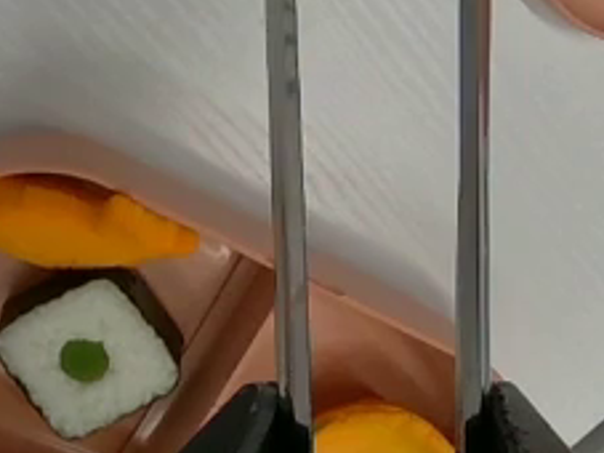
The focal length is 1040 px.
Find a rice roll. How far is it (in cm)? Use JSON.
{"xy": [89, 347], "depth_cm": 29.0}
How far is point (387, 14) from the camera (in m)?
0.302
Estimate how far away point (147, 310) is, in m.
0.293
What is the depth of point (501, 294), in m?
0.346
